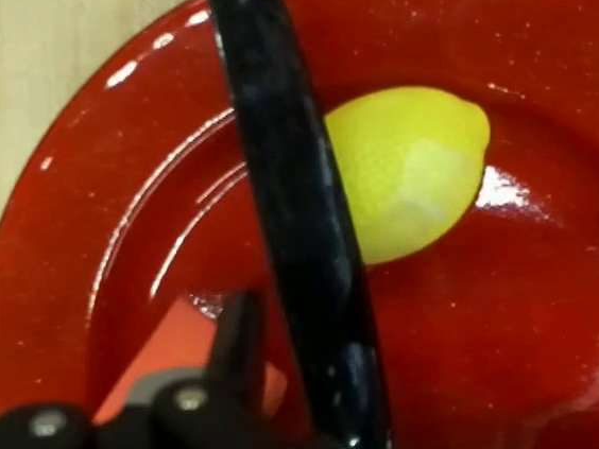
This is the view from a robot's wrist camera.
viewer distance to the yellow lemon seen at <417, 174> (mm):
202
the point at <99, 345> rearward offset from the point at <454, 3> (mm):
32
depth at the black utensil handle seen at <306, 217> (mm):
165
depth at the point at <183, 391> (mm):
114
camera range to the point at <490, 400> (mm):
229
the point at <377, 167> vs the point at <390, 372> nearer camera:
point at <377, 167>
